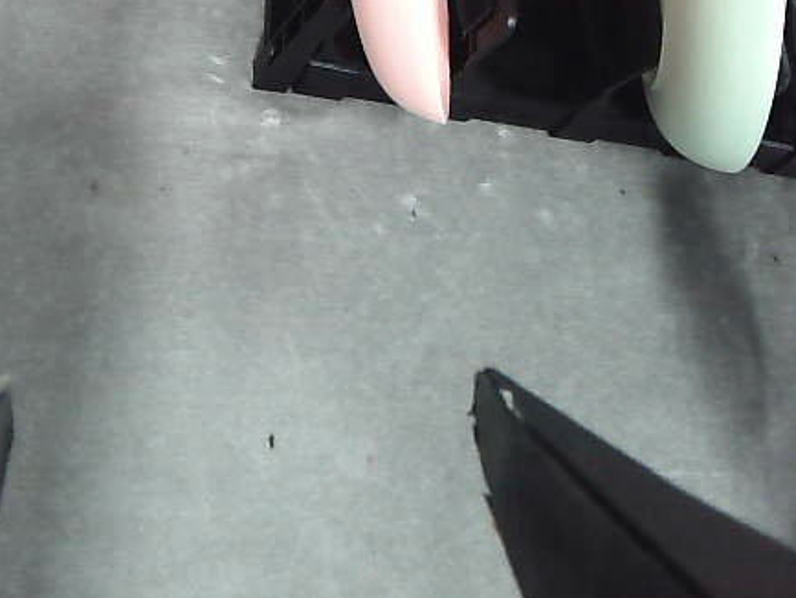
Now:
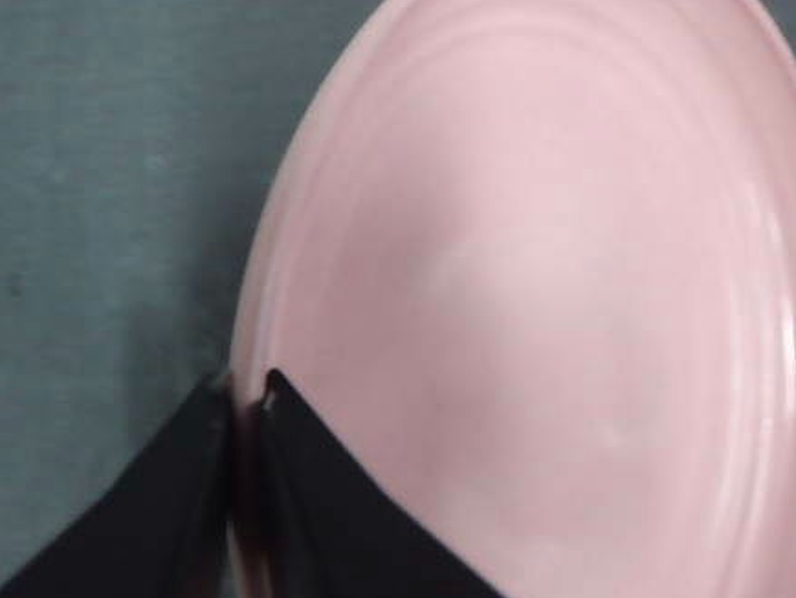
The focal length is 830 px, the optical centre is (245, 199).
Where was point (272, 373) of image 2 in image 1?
on the gripper
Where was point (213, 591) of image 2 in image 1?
on the gripper
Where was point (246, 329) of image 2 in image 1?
moved
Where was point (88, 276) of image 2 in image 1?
out of view
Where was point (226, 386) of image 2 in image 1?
on the gripper
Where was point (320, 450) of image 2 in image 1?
on the gripper
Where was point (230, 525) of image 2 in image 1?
on the gripper
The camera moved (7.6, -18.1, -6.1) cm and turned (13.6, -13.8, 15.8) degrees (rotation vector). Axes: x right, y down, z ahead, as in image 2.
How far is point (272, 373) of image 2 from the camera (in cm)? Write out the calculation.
Match in image 1: it moves with the camera, so can't triangulate
Depth ≈ 11.9 cm
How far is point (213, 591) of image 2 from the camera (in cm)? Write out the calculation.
Match in image 1: it moves with the camera, so can't triangulate
Depth ≈ 10.4 cm
